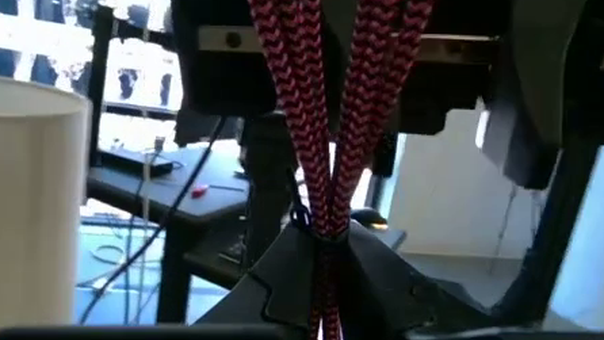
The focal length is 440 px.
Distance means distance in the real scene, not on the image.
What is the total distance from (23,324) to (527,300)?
0.563 metres

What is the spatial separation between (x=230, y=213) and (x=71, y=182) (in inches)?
26.36

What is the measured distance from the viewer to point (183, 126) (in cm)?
94.7

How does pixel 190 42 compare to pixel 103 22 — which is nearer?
pixel 190 42

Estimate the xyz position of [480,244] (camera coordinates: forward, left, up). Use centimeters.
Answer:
(368.2, -145.7, -61.1)

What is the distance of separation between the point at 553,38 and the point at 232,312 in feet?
0.369

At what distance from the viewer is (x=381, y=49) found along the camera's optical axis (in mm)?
85

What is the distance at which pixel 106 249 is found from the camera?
260.5cm

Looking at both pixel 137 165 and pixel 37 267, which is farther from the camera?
pixel 137 165

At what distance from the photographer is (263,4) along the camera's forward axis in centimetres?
7.9

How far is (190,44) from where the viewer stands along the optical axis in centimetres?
16.7

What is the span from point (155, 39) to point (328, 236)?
1.098m

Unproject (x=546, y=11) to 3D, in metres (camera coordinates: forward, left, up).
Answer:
(0.128, -0.070, 0.046)

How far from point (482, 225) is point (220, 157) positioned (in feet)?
9.498

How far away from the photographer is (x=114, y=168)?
1079mm

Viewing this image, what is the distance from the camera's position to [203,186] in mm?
1065

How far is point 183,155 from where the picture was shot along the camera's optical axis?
1.253 meters

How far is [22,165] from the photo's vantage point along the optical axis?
0.841ft

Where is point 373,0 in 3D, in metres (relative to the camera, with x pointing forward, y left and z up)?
(0.081, -0.013, 0.031)

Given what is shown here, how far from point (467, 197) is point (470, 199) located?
0.119 feet

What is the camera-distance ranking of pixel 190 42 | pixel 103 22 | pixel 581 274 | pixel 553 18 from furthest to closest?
pixel 581 274 > pixel 103 22 > pixel 190 42 > pixel 553 18

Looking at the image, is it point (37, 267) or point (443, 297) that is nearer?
point (443, 297)

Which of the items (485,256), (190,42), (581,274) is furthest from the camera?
(485,256)
